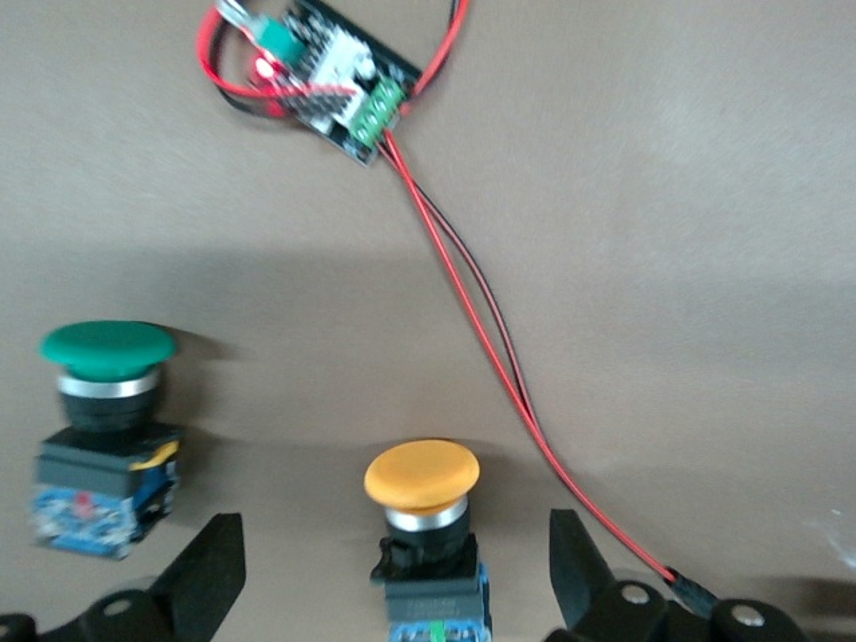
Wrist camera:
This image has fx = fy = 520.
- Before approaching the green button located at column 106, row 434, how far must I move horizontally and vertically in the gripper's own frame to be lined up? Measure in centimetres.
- It's 10.3 cm to the left and 2.4 cm up.
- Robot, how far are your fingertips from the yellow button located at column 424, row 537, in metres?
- That's about 0.013 m.
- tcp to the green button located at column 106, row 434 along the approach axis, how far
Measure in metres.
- 0.016 m ahead.
